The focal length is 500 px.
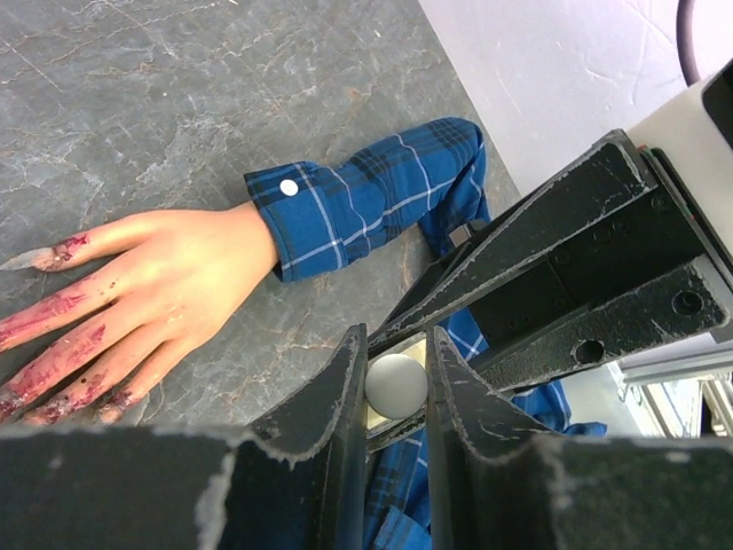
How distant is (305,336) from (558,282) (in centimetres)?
24.4

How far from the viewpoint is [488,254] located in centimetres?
16.5

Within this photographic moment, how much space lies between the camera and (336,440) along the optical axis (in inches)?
2.88

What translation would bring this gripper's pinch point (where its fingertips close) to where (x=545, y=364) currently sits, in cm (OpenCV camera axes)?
(4.9, 1.1, 1.0)

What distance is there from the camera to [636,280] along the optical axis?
0.530ft

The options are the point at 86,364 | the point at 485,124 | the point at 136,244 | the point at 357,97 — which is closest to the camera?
the point at 86,364

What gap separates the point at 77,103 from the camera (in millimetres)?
327

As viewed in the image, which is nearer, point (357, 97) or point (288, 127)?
point (288, 127)

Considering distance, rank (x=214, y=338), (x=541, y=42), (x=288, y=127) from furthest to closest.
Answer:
(x=541, y=42) > (x=288, y=127) > (x=214, y=338)

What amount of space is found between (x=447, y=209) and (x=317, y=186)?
0.191 meters

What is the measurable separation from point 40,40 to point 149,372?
0.220m

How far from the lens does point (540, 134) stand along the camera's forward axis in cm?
72.1

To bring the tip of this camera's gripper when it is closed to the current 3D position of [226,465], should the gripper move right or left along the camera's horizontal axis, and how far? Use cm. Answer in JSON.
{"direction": "left", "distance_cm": 1.9}

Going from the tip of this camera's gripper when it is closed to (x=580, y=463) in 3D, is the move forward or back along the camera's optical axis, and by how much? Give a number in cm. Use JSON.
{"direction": "back", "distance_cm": 11.6}

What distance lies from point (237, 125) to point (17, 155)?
6.17 inches

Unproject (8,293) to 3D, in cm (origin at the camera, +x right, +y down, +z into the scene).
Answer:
(-18.6, 1.0, 27.2)

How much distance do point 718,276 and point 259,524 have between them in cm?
15.4

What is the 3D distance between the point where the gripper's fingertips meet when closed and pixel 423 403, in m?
0.031

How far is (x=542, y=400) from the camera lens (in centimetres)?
48.4

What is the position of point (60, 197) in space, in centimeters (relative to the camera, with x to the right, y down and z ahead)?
(-17.8, -4.5, 30.2)

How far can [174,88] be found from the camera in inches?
14.92

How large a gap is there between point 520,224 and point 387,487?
11.14 inches

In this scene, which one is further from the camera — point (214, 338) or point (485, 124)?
point (485, 124)

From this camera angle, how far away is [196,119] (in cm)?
38.3

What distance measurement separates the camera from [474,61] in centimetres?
72.5

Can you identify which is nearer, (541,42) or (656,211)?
(656,211)

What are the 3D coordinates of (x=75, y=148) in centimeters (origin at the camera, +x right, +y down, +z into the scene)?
(-17.8, -7.8, 31.7)
